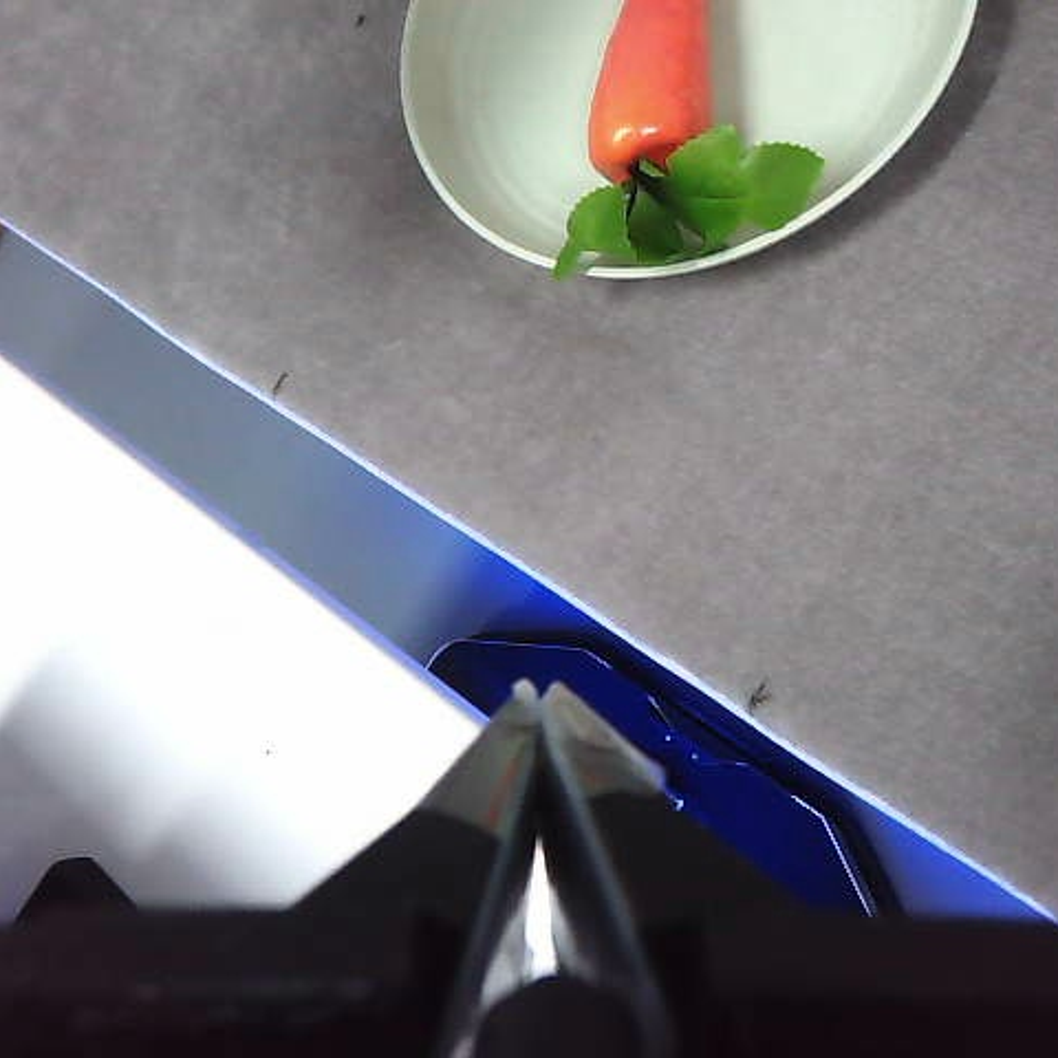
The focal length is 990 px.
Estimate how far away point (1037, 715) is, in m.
0.285
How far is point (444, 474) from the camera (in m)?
0.366
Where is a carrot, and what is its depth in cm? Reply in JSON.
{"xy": [653, 78], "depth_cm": 32.9}
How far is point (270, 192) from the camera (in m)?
0.421
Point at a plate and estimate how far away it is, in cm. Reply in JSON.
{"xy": [840, 78], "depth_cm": 34.2}
